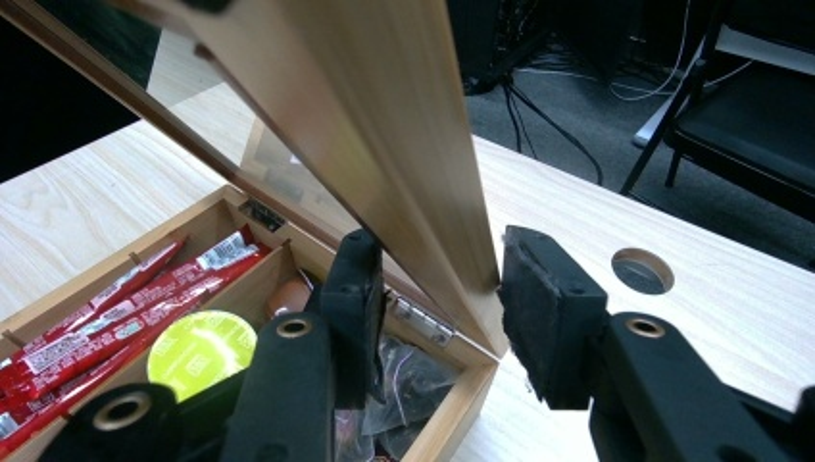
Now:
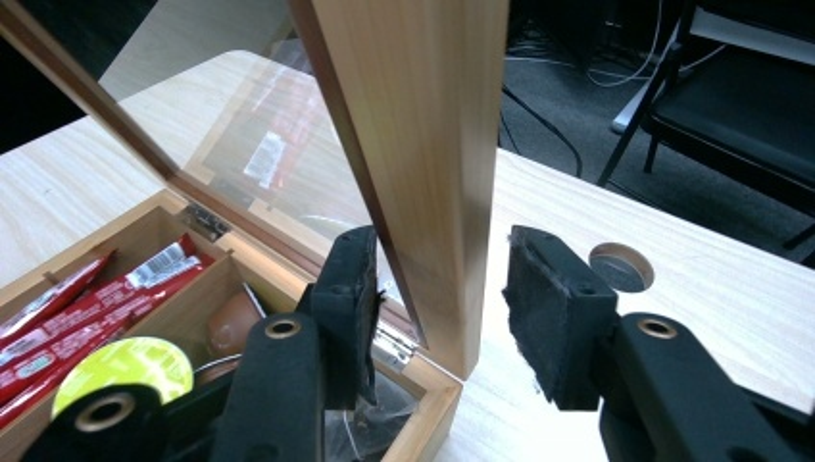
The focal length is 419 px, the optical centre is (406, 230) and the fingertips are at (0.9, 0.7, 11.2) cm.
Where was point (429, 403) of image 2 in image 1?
[468, 378]
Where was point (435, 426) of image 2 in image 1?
[470, 403]
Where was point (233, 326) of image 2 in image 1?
[290, 306]
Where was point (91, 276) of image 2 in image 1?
[168, 257]
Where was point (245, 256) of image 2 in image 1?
[301, 245]
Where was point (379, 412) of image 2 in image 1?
[422, 385]
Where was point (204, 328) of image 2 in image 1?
[264, 307]
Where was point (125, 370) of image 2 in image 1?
[203, 338]
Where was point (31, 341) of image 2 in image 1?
[122, 310]
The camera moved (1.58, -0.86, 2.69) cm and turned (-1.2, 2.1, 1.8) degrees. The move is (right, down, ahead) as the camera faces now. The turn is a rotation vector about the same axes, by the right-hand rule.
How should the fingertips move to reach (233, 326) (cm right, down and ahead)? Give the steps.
In image 1: (290, 306)
Lens distortion: small
With the camera's turn undone = (290, 306) rotated by (1.2, -2.1, -1.8) degrees = (276, 302)
Disparity in x = 276 - 233 = 43 px
Pixels from centre = 276 - 406 = -130 px
Depth = (focal length * move right - pixels from centre * move ahead) / disparity = (419 * 1.58 - (-130) * 2.69) / 43 = (662.02 - (-349.7)) / 43 = 1011.72 / 43 = 23.5 cm
Right of the camera = (x - centre x) * depth / focal length = (233 - 406) * 23.5 / 419 = -9.7 cm
Down from the camera = (y - centre y) * depth / focal length = (326 - 230) * 23.5 / 419 = 5.4 cm
From the fingertips = (right, down, depth) - fingertips = (-9.7, 5.4, 23.5) - (0.9, 0.7, 11.2) = (-10.6, 4.7, 12.3) cm
Between the fingers? no
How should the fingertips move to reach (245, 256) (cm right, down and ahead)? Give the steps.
In image 1: (301, 245)
Lens distortion: small
With the camera's turn undone = (301, 245) rotated by (1.2, -2.1, -1.8) degrees = (285, 240)
Disparity in x = 285 - 245 = 40 px
Pixels from centre = 285 - 406 = -121 px
Depth = (focal length * move right - pixels from centre * move ahead) / disparity = (419 * 1.58 - (-121) * 2.69) / 40 = (662.02 - (-325.49)) / 40 = 987.51 / 40 = 24.7 cm
Right of the camera = (x - centre x) * depth / focal length = (245 - 406) * 24.7 / 419 = -9.5 cm
Down from the camera = (y - centre y) * depth / focal length = (256 - 230) * 24.7 / 419 = 1.5 cm
From the fingertips = (right, down, depth) - fingertips = (-9.5, 1.5, 24.7) - (0.9, 0.7, 11.2) = (-10.4, 0.8, 13.5) cm
Between the fingers? no
